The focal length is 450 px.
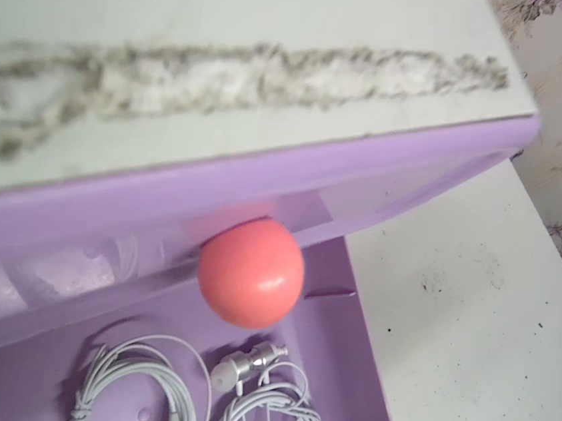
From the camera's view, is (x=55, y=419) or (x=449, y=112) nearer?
(x=449, y=112)

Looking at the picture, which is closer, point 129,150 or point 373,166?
point 129,150

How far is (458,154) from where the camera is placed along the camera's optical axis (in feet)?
0.345

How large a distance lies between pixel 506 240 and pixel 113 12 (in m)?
0.563

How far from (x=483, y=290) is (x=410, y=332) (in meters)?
0.133

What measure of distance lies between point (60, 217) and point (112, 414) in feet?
0.500

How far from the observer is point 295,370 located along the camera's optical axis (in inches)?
9.01

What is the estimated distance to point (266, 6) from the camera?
0.263ft

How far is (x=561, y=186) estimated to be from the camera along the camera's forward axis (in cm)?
66.0

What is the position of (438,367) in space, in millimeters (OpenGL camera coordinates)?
(141, -133, -397)

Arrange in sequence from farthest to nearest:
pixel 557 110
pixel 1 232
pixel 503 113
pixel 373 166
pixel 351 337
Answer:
1. pixel 557 110
2. pixel 351 337
3. pixel 503 113
4. pixel 373 166
5. pixel 1 232

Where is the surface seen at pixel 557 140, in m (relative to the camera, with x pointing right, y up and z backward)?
(0.389, 0.089, -0.654)

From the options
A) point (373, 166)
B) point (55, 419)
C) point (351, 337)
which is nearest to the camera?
point (373, 166)

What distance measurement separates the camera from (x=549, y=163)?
66.6 cm

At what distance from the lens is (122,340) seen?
0.184 metres

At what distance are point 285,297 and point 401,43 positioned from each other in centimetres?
5.7

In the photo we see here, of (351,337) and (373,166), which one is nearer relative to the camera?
(373,166)

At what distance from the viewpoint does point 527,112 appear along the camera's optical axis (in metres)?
0.124

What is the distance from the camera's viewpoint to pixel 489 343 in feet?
1.478

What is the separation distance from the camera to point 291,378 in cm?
22.7

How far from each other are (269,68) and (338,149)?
0.055 feet

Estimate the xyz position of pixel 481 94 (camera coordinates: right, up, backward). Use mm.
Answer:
(49, 26, -113)

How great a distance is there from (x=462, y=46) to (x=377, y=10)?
0.096 ft
